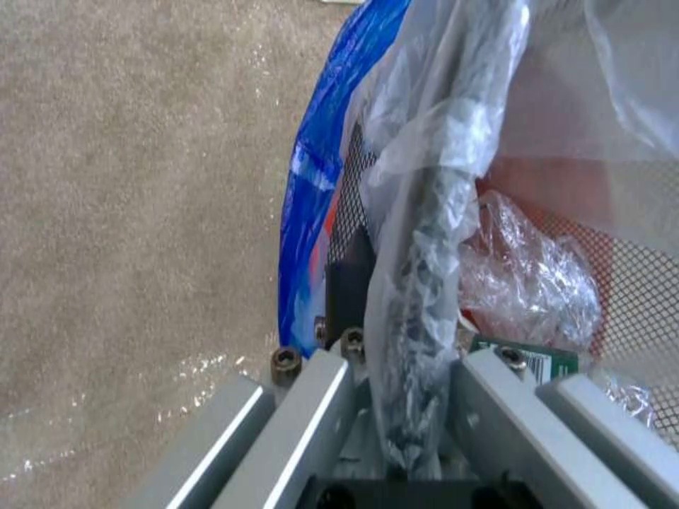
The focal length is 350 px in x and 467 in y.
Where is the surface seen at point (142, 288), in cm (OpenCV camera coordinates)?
(-21.2, 2.8, 37.2)

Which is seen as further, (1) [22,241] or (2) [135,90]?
(2) [135,90]

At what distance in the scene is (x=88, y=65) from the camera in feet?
1.214

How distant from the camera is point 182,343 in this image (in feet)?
1.258

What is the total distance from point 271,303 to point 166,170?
0.546 feet

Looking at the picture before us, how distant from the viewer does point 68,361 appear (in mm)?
341

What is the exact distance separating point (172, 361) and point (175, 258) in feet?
0.281

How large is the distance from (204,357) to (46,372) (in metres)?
0.145

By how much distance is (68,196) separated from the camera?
0.353m

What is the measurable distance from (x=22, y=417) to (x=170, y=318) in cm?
14.1

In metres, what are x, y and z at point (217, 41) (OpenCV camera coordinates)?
(-0.150, -0.199, 0.427)

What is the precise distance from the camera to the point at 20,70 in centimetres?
34.6

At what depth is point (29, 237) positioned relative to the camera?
0.337m

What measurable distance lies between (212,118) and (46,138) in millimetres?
165

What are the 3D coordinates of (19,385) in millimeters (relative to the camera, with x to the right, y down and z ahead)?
(-301, 93, 324)

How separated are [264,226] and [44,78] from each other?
25.1 centimetres

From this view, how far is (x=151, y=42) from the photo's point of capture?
1.303 ft

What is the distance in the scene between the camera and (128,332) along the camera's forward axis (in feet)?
1.194

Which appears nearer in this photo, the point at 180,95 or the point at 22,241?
the point at 22,241

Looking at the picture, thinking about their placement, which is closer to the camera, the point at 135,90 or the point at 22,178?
the point at 22,178

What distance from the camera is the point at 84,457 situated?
339 millimetres
